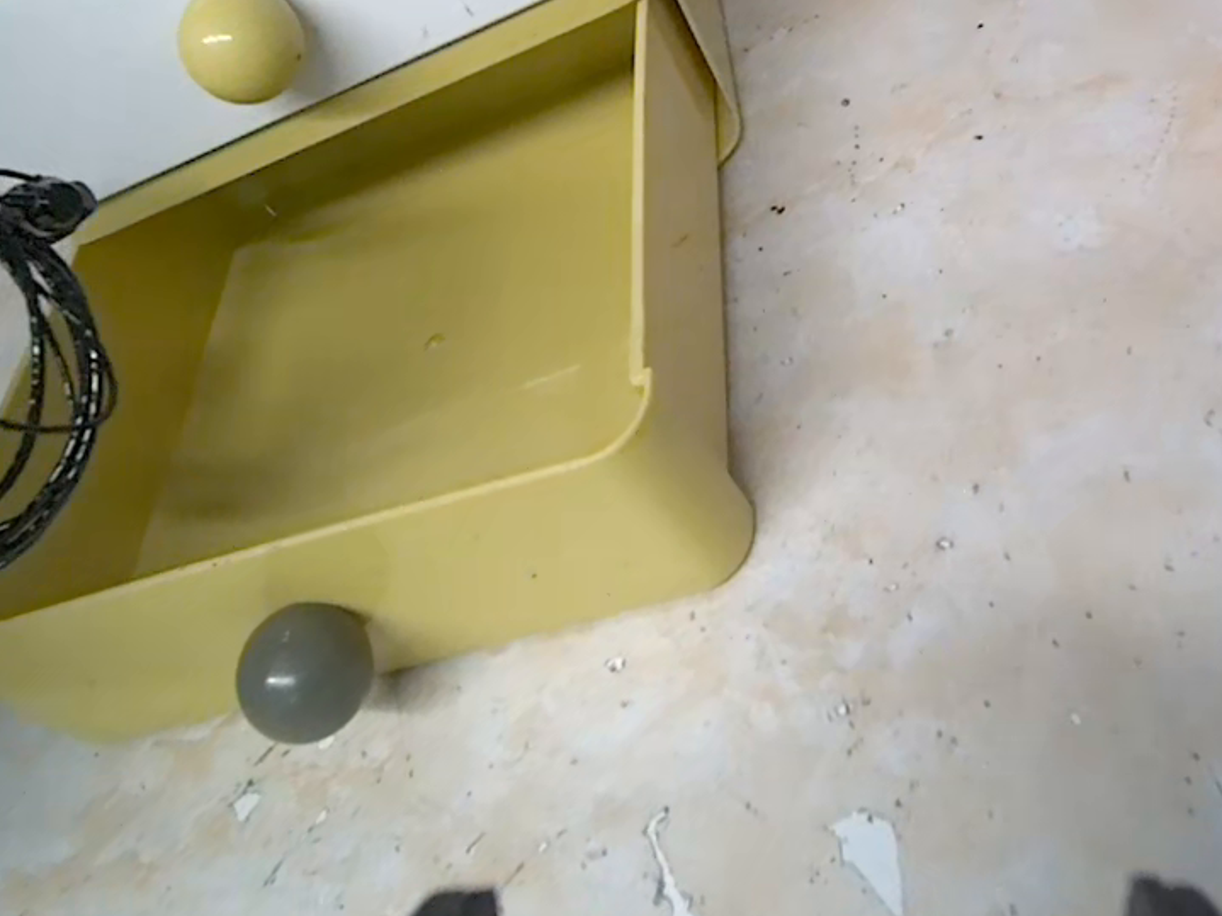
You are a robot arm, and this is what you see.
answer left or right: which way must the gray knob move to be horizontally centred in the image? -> right
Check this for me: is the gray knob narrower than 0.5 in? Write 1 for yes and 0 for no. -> 0
